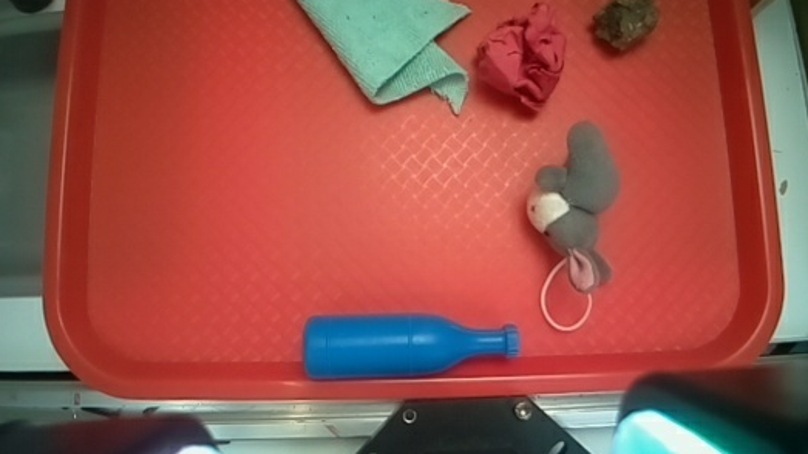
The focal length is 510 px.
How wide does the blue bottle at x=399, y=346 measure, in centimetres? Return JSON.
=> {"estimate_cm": 3.0}
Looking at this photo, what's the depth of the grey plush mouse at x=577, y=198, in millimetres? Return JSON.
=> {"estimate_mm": 259}
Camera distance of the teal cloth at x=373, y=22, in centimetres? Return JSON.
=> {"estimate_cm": 29.4}
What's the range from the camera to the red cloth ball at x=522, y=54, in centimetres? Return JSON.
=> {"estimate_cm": 26.8}
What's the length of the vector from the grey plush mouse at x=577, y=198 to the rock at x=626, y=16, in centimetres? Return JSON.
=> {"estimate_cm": 11.8}
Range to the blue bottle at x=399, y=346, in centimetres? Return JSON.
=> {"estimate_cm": 25.2}
